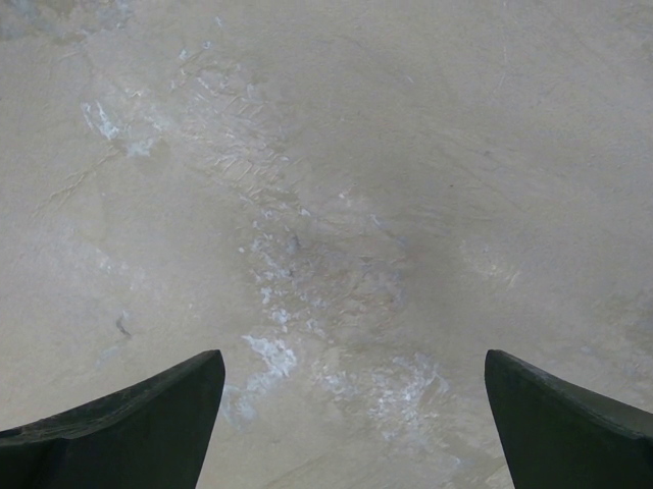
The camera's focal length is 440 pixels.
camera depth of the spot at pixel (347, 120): 23 centimetres
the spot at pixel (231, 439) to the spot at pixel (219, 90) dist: 20 centimetres
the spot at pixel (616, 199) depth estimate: 22 centimetres
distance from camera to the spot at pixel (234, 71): 24 centimetres
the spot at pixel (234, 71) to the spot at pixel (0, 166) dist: 14 centimetres
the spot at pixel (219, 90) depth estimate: 24 centimetres
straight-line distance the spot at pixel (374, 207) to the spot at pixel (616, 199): 12 centimetres
